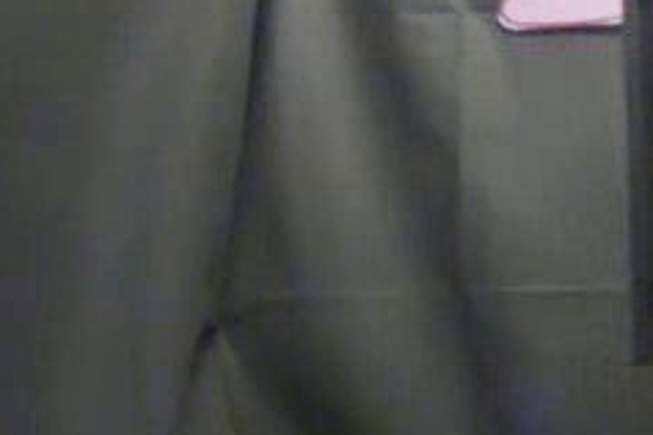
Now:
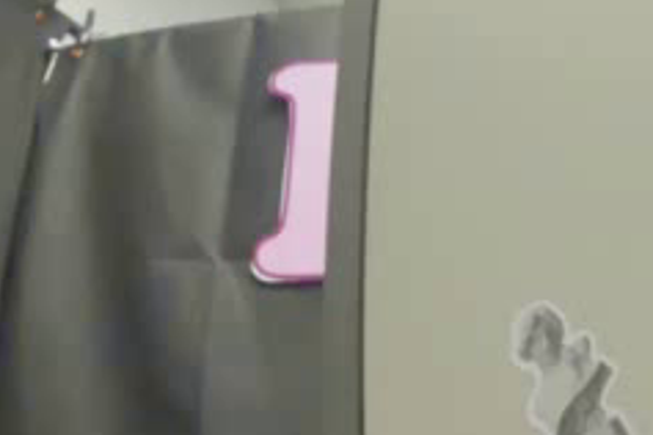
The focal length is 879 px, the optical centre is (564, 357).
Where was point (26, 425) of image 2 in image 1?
[285, 165]
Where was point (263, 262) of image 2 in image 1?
[509, 14]
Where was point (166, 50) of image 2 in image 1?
out of view
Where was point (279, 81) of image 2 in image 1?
out of view
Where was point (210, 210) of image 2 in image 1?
out of view
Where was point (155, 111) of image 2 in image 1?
out of view
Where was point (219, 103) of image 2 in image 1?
out of view
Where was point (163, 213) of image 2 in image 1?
out of view
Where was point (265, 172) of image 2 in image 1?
out of view
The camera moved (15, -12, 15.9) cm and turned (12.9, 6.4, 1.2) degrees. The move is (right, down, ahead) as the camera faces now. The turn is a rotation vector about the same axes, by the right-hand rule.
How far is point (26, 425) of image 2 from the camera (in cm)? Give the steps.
Match in image 1: (285, 165)
Lens distortion: too large to triangulate
Depth by eye: about 88.1 cm
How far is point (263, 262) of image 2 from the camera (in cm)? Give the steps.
Match in image 1: (509, 14)
Lens distortion: too large to triangulate
Depth by eye: about 95.2 cm
